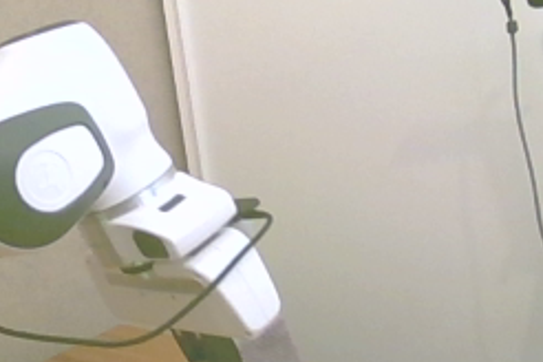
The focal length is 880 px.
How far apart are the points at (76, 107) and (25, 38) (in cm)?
6.1
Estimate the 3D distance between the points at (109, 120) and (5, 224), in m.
0.112
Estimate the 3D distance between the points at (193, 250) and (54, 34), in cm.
17.6
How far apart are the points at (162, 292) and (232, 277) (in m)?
0.095
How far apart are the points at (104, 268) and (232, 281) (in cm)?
16.8
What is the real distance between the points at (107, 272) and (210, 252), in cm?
16.2
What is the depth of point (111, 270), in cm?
73.9
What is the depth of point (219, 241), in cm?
62.2
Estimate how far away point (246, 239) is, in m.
0.629
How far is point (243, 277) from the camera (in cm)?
62.2
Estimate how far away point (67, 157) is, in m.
0.569
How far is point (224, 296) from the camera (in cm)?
61.8
